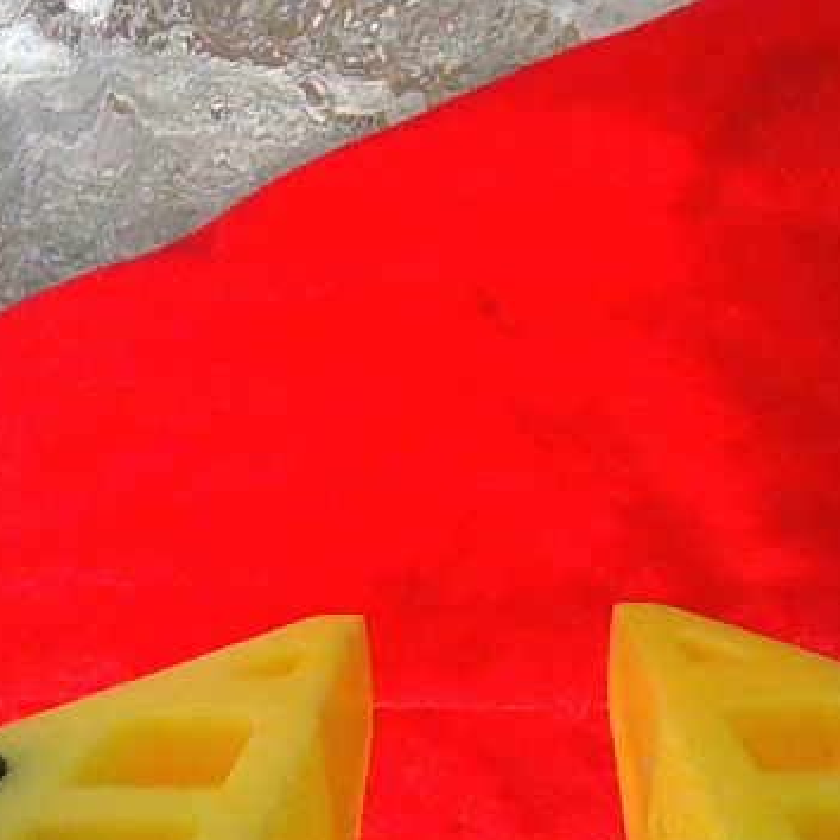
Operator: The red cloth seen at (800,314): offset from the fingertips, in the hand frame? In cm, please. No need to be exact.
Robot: Right: 5cm, up: 1cm and forward: 5cm.
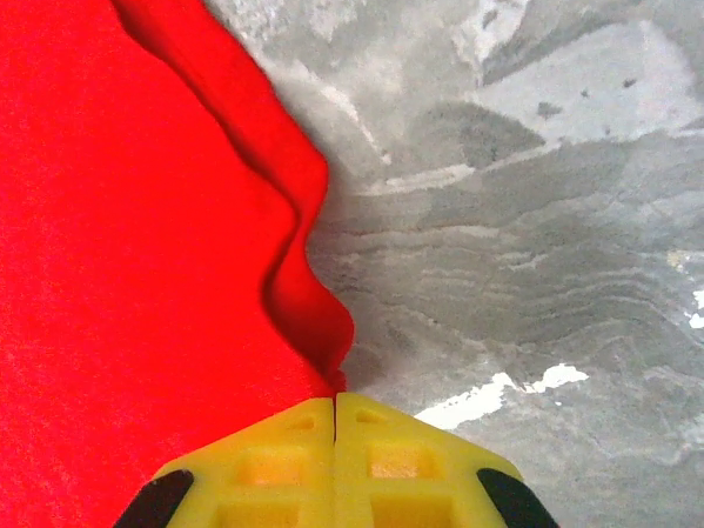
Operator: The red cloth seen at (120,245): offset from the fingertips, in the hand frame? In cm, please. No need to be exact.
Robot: Left: 6cm, up: 2cm and forward: 5cm.
